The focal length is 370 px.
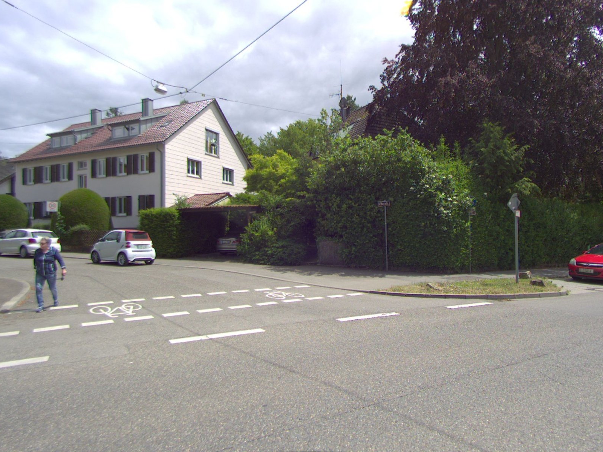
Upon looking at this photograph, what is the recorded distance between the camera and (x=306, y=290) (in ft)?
33.0

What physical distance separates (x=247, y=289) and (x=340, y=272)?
15.9ft

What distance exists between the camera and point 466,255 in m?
15.2

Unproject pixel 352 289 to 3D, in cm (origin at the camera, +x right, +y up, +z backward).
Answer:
(145, -172, -1037)

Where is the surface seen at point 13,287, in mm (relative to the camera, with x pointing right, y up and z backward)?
(-7113, -1464, -9345)

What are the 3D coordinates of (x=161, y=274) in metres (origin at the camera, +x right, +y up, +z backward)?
(-4.64, -1.54, -12.50)

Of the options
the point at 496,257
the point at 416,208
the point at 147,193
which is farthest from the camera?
the point at 147,193

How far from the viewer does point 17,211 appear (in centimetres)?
2780

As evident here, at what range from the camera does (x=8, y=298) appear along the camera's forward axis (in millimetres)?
8327

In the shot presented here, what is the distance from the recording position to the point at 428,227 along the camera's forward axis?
14.8 meters

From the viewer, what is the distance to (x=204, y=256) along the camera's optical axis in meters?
18.3

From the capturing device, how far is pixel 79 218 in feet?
75.6

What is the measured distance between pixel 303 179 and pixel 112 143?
53.9 feet

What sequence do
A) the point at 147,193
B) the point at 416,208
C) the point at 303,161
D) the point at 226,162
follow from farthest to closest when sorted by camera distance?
1. the point at 226,162
2. the point at 147,193
3. the point at 303,161
4. the point at 416,208

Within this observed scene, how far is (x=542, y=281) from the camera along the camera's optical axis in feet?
36.6

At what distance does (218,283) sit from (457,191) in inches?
405

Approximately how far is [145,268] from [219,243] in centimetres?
642

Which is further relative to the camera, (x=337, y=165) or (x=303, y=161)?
(x=303, y=161)

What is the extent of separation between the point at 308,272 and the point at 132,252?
8.21 m

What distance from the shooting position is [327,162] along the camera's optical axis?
1770cm

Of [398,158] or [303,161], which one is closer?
[398,158]

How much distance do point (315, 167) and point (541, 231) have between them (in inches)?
450

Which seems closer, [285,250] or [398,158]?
[398,158]
